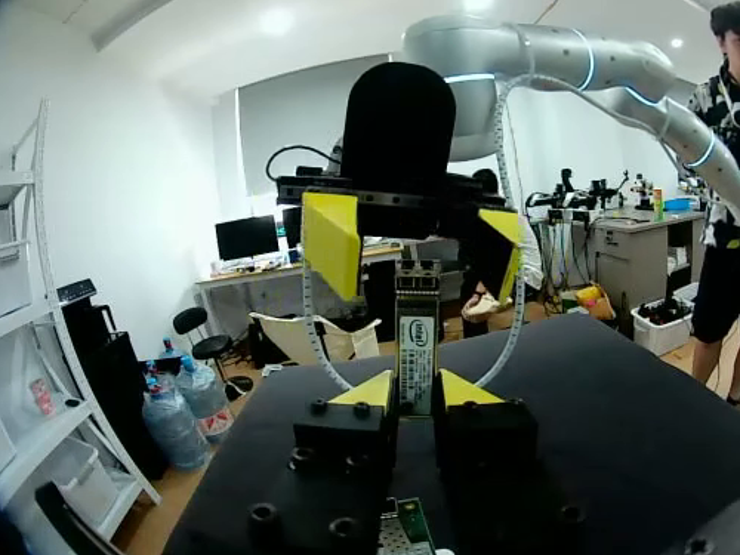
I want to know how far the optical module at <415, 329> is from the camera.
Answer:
10.7cm
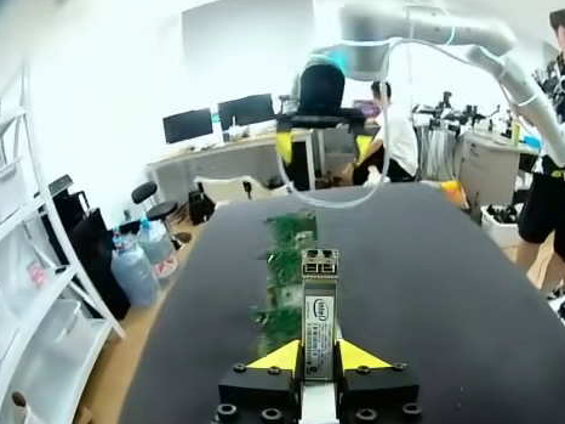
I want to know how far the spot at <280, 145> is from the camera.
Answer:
32.4cm
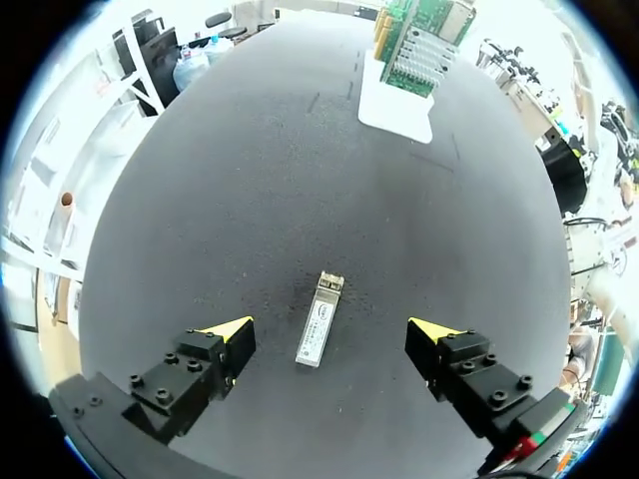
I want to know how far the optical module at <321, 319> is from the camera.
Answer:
11.5cm
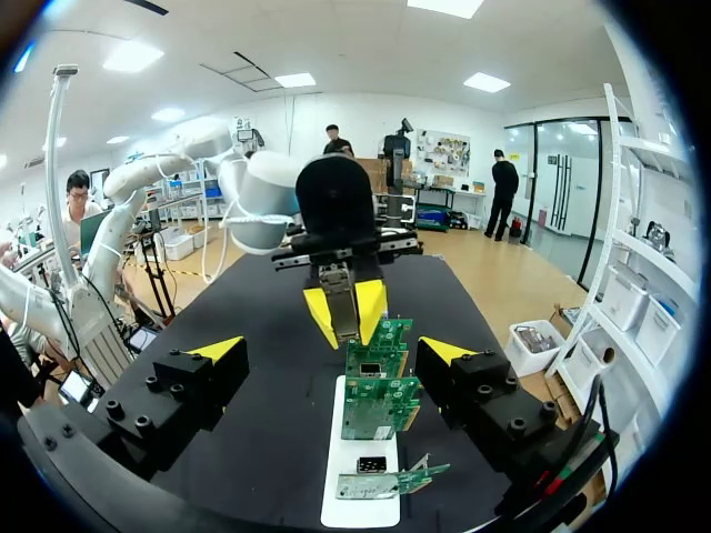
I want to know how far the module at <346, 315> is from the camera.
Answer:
12.3cm
